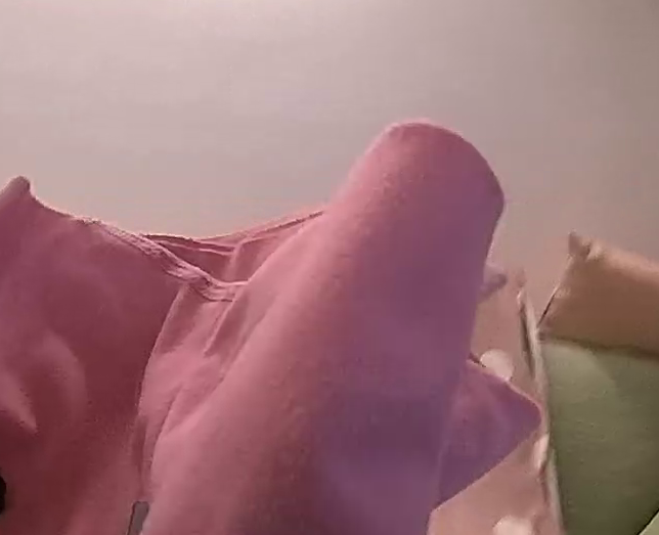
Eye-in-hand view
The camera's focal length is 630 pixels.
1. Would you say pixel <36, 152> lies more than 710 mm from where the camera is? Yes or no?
Yes.
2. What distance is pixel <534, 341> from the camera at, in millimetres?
Approximately 1136 mm.
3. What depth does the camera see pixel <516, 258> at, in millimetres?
Approximately 1283 mm.
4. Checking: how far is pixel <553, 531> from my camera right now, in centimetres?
Approximately 90.0 cm.
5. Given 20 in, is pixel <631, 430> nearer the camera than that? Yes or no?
No.
